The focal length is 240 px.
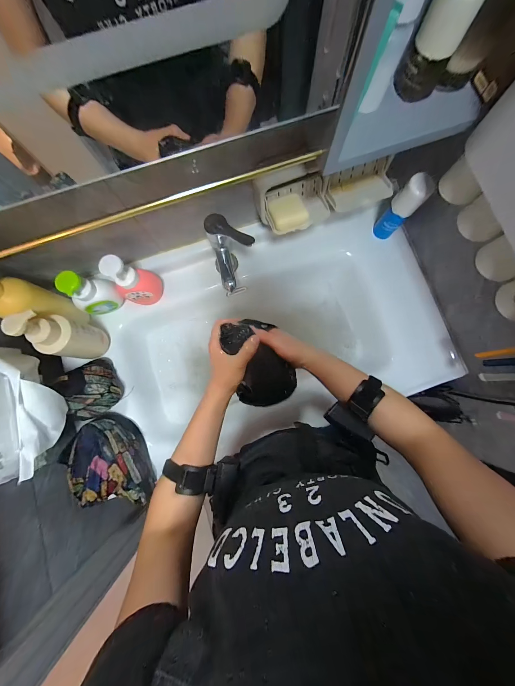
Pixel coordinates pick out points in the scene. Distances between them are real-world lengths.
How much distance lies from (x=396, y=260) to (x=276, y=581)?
654 millimetres

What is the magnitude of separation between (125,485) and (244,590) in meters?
0.393

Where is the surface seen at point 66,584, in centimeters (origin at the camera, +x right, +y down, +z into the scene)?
(-37.8, 47.7, 47.2)

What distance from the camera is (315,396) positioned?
0.535 m

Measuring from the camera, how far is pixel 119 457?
488 mm

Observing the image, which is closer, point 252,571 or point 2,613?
point 252,571

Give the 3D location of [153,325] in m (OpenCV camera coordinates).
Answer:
(-0.273, -0.045, 0.628)

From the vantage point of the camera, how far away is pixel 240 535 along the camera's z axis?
0.757ft

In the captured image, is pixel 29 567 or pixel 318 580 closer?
pixel 318 580

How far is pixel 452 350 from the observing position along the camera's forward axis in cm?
57.2

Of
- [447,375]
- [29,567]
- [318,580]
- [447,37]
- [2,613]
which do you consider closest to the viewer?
[318,580]

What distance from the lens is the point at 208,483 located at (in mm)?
345

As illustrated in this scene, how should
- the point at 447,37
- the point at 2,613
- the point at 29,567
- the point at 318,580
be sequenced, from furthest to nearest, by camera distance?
the point at 29,567 > the point at 2,613 > the point at 447,37 > the point at 318,580

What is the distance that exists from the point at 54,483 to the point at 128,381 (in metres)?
0.254

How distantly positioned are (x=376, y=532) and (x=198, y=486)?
0.234m

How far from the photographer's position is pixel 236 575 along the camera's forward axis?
0.660 ft

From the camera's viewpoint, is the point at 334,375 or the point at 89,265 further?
the point at 89,265

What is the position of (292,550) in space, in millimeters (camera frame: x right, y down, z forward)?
(30, 179, 206)

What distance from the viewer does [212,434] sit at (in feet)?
1.194

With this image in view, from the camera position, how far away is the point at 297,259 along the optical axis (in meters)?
0.651

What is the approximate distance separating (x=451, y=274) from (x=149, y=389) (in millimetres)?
762

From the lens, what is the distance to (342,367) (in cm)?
38.9

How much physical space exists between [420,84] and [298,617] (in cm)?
58.6
